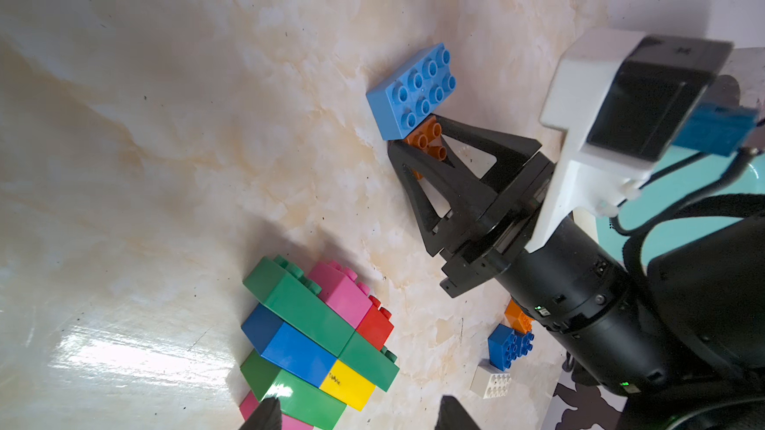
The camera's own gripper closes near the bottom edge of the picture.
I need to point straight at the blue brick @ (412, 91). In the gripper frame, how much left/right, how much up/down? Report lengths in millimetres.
To line the gripper up with the blue brick @ (412, 91) in its own frame, it should move 36 mm to the right and 89 mm up.
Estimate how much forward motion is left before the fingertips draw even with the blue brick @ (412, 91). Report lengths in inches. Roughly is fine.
That'd be 6 in.
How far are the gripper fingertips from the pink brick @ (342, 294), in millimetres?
The gap is 78 mm.
